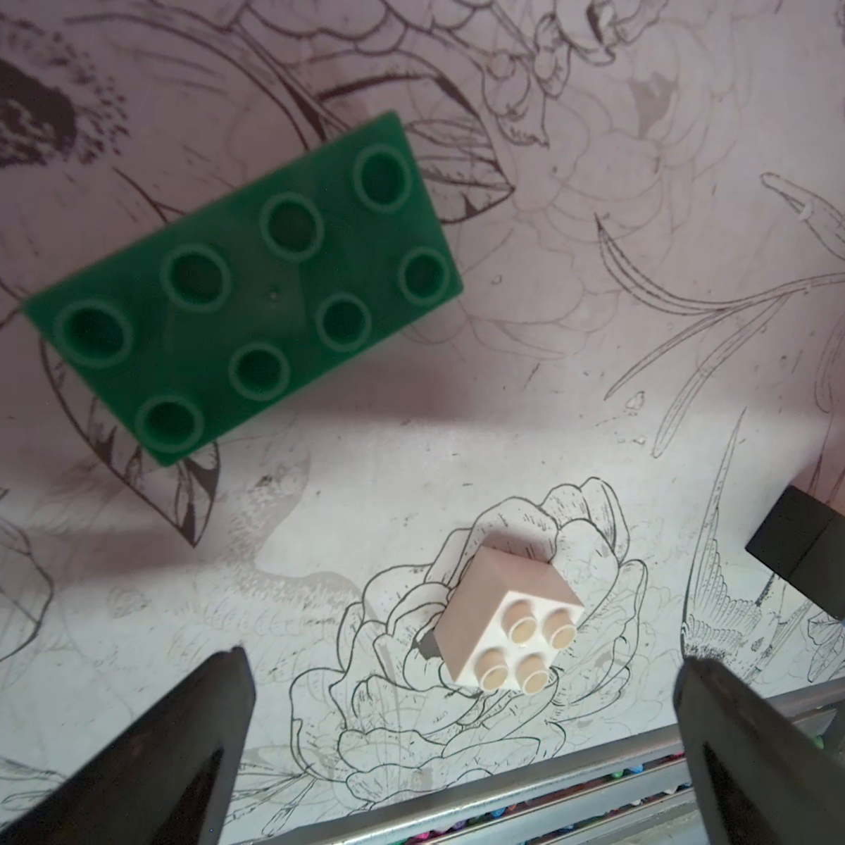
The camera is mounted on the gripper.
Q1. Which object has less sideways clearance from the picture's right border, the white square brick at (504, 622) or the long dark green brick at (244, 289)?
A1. The white square brick

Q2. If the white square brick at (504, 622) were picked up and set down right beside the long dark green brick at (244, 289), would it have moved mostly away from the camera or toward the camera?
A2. Toward the camera

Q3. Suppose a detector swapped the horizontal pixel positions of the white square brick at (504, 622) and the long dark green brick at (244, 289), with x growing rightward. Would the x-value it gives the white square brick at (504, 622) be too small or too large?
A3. Too small

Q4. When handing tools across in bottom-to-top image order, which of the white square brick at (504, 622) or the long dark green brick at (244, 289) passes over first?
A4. The white square brick

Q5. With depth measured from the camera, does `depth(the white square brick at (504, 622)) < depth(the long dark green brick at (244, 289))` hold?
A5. No

